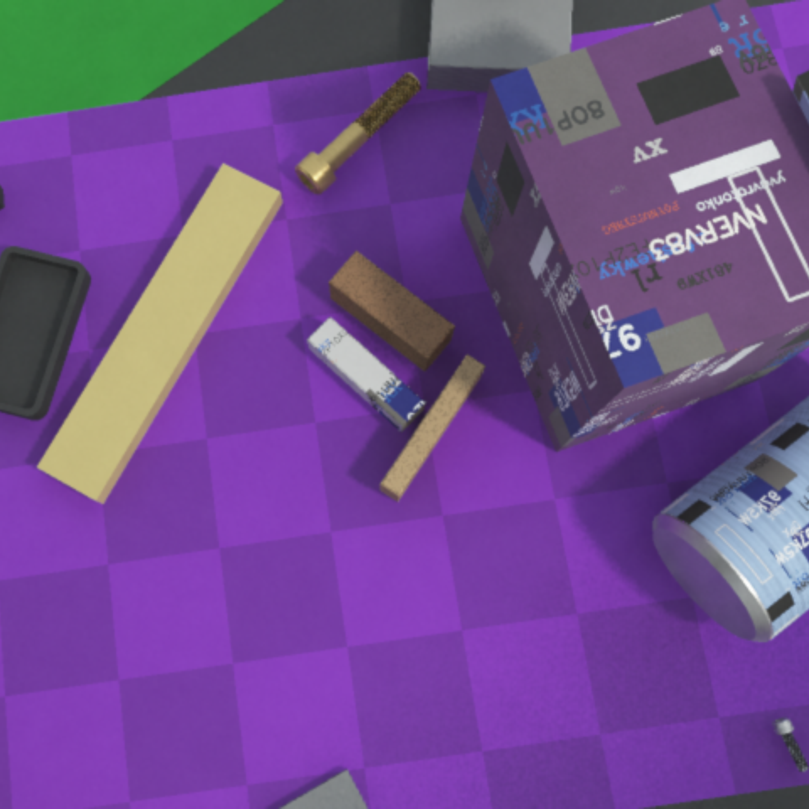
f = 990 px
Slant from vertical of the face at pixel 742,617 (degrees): 1
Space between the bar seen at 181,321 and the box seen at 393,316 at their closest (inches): 1.8
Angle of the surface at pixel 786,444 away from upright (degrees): 38
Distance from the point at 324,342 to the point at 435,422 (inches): 2.5
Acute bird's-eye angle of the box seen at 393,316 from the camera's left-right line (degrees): 39
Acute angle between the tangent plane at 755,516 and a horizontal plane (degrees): 22
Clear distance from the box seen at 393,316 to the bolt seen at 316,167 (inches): 1.6
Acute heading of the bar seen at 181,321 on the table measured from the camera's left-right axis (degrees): 62
